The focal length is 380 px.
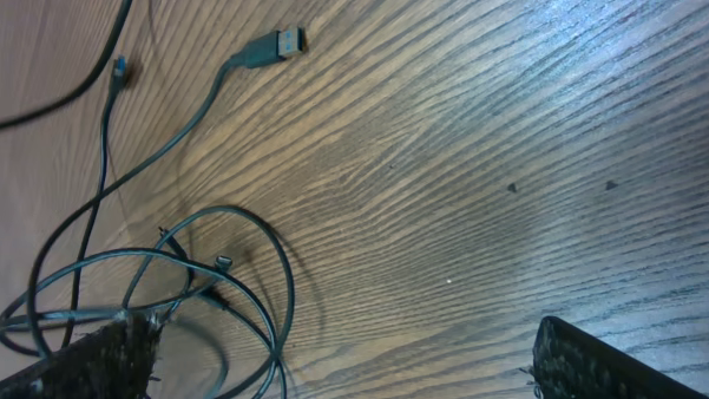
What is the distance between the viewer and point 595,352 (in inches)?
2.99

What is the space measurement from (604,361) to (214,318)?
12.21 inches

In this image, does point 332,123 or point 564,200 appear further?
point 332,123

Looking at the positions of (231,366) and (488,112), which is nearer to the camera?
(488,112)

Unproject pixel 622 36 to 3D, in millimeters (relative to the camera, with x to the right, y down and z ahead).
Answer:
(86, -52, 121)

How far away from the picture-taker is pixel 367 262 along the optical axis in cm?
20.9

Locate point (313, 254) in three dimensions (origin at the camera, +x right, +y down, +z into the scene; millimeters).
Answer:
(-25, 33, 232)

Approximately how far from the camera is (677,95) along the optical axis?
4.64 inches

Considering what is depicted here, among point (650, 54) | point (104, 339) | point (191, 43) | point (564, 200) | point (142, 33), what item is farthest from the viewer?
point (142, 33)

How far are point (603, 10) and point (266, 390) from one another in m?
0.314

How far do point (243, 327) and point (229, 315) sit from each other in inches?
0.67

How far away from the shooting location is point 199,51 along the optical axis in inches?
9.50

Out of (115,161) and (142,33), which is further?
(115,161)

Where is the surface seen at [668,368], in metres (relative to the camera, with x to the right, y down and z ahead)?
(0.114, 0.062, 0.140)

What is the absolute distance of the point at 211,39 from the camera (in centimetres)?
23.2

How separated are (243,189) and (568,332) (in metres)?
0.211

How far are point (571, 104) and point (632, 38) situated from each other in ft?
0.083

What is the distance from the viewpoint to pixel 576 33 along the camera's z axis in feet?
0.420

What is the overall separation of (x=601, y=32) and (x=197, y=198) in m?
0.264

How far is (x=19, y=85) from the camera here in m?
0.449

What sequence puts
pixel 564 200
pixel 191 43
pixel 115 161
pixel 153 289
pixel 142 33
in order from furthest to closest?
pixel 153 289 > pixel 115 161 > pixel 142 33 > pixel 191 43 > pixel 564 200

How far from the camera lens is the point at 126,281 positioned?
0.416 meters

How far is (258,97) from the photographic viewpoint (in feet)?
0.728
